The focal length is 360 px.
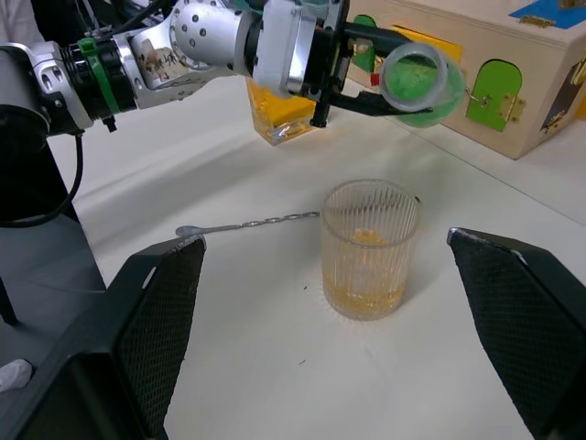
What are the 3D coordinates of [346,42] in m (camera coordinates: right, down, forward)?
(0.038, -0.122, 0.251)

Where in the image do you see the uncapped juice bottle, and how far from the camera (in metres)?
[414, 84], 0.232 metres

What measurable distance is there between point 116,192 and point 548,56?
465mm

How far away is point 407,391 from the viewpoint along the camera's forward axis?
0.245 meters

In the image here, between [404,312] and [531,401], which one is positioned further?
[404,312]

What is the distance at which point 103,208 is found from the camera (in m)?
0.391

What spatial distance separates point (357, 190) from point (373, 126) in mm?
238

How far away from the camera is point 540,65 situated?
34.1cm

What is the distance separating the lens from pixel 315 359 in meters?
0.266

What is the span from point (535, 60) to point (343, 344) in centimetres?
32.4

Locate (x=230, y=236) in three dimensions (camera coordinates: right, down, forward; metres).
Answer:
(-0.061, 0.020, 0.352)

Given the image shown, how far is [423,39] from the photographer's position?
0.425 m

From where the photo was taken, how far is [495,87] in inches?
15.11

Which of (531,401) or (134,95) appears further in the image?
(134,95)

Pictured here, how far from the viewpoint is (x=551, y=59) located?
1.087ft

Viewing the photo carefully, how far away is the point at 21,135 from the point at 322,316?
259mm

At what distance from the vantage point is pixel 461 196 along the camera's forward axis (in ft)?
1.217

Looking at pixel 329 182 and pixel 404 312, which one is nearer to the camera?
pixel 404 312
